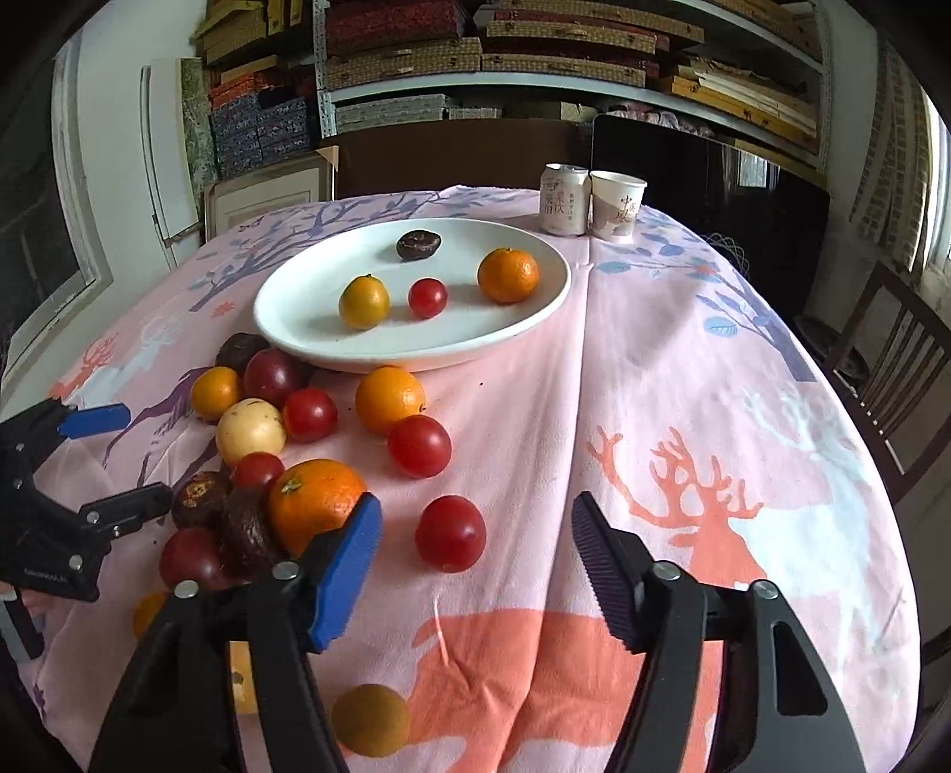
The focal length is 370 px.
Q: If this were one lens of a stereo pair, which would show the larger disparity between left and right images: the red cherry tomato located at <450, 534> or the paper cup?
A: the red cherry tomato
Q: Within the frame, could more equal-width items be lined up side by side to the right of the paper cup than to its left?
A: no
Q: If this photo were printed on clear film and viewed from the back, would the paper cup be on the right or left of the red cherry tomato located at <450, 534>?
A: left
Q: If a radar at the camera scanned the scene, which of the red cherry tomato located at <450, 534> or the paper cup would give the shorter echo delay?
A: the red cherry tomato
